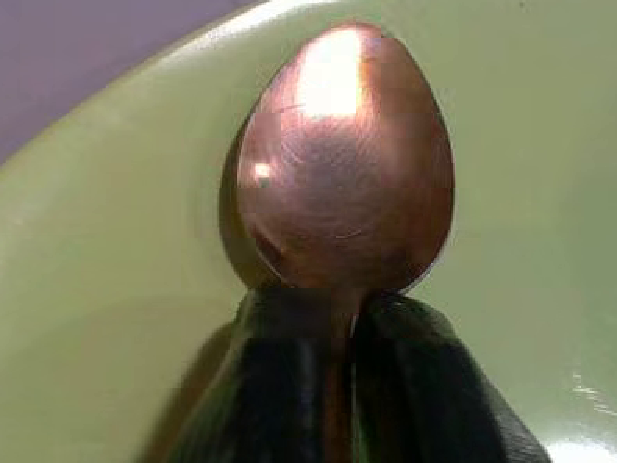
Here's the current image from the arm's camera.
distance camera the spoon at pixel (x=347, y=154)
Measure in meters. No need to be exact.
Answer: 0.11 m
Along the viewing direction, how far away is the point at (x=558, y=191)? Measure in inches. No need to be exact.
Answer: 5 in
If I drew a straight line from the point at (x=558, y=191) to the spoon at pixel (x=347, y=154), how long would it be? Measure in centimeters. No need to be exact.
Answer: 5 cm
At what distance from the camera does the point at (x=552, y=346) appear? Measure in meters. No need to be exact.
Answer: 0.11 m
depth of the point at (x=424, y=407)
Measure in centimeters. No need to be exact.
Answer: 7 cm
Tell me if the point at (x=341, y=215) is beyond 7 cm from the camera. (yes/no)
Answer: Yes
